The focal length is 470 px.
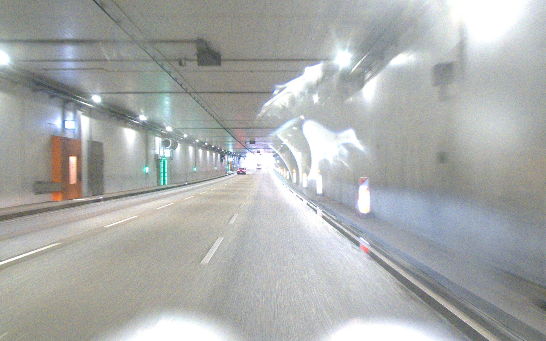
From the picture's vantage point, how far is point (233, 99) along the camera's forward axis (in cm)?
2487

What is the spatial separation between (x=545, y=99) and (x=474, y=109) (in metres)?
1.95

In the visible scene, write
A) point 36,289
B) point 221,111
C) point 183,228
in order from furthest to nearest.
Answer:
1. point 221,111
2. point 183,228
3. point 36,289

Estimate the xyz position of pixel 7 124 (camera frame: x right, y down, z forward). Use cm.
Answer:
(-935, -156, 1665)

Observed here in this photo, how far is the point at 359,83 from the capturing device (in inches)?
674

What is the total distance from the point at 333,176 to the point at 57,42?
14.3 m

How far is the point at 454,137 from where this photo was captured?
837cm

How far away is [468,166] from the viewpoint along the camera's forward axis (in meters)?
7.84

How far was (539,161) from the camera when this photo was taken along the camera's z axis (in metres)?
5.80

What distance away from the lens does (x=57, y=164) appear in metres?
20.1

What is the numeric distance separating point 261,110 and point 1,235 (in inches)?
800

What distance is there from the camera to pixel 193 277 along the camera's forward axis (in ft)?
22.2

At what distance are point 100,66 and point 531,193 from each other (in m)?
15.4

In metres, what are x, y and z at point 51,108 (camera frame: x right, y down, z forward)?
(-9.39, -2.52, 19.95)

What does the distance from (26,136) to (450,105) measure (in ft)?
51.6

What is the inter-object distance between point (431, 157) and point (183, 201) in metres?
15.0

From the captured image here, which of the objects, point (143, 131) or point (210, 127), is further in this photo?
point (210, 127)

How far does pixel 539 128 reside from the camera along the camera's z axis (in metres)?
5.79

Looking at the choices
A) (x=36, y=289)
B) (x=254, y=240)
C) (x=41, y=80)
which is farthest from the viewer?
(x=41, y=80)

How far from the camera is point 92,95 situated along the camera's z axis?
2379 cm

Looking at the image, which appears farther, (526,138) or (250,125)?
(250,125)

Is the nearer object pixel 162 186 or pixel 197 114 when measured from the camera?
pixel 197 114

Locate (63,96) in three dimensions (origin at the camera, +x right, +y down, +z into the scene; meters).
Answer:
(-9.31, -3.13, 20.91)
